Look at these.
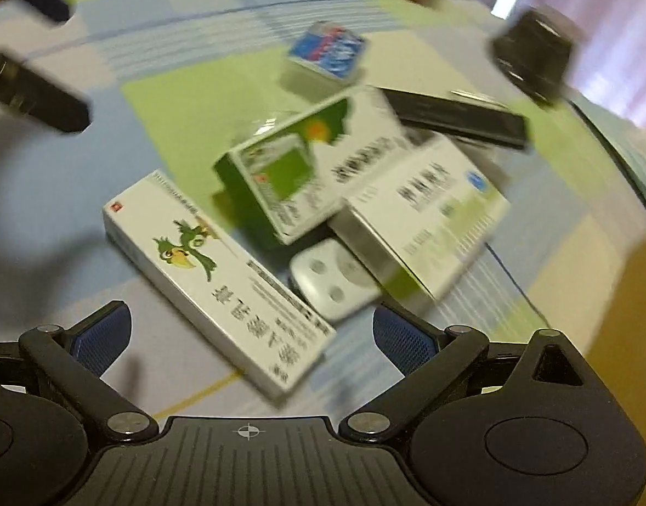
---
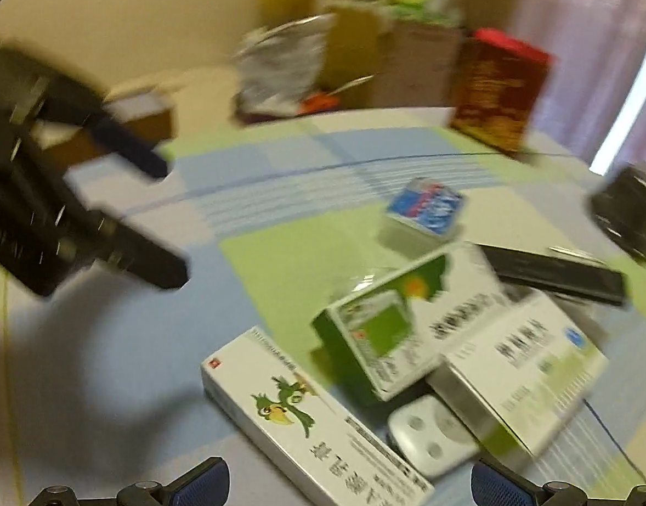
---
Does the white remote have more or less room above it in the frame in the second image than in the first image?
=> More.
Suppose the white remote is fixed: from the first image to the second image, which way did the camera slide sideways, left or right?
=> Left.
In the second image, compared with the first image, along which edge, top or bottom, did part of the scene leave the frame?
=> Bottom.
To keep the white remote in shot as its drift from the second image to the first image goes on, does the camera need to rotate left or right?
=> Left.
